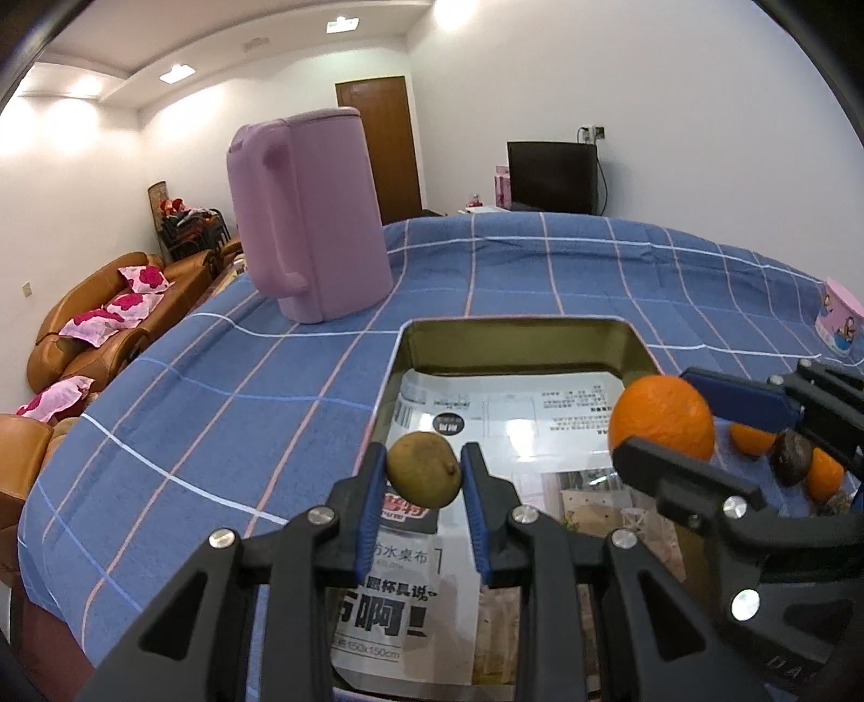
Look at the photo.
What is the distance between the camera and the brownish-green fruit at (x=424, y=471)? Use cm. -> 10
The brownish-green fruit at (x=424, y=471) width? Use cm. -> 2
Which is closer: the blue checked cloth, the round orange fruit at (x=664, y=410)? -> round orange fruit
